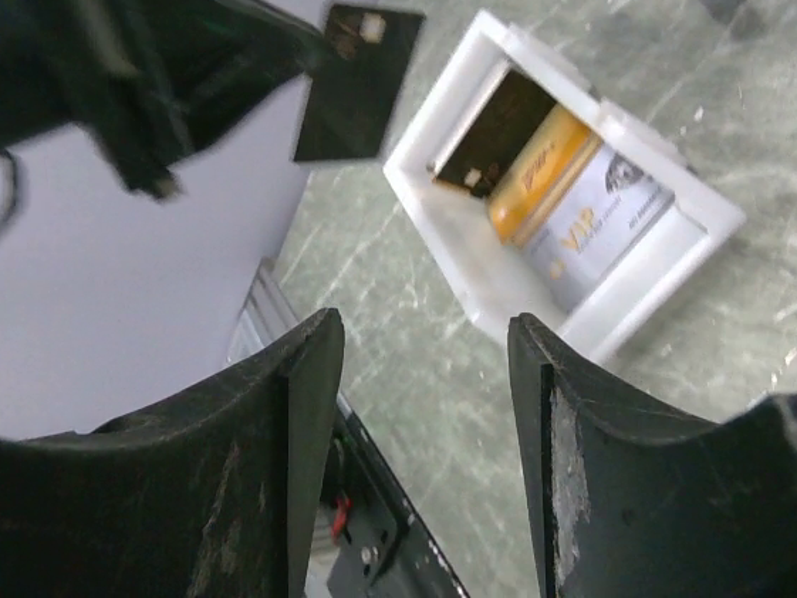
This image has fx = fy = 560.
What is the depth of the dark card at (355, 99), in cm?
26.2
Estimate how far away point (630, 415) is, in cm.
7.5
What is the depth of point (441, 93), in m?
0.345
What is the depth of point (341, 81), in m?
0.257
